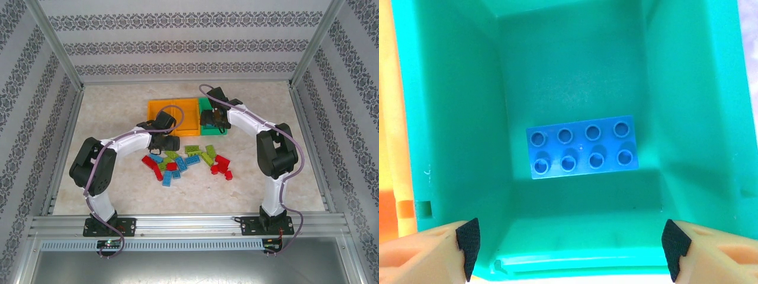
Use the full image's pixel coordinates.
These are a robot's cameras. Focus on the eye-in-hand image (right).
> Move the jaws to point at the green bin at (450, 118): how far each way?
5.5 centimeters to the left, 3.7 centimeters up
> Is the blue brick at (582, 146) left or right of the gripper, and by how much?
0.8 centimeters to the right
